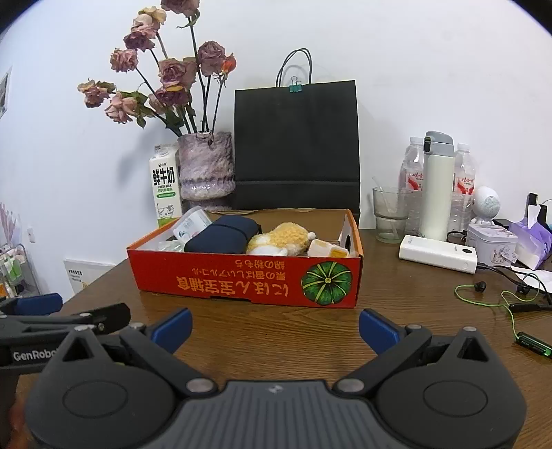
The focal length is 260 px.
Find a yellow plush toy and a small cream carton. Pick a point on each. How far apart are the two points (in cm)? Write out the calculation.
Yellow plush toy: pixel (279, 238), depth ~ 37.0 cm
Small cream carton: pixel (326, 249), depth ~ 34.1 cm
Offset across the image ~ 6.4 cm
Depth offset = 37.0 - 34.1 = 2.9 cm
Straight-line distance = sqrt(offset across the image**2 + depth offset**2) = sqrt(6.4**2 + 2.9**2) = 7.0 cm
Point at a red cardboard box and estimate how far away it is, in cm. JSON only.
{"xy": [242, 280], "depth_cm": 30.9}
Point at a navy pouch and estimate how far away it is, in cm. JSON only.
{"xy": [224, 233], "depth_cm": 34.9}
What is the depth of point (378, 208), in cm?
48.7
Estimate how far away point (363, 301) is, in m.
0.32
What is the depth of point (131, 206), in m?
0.73
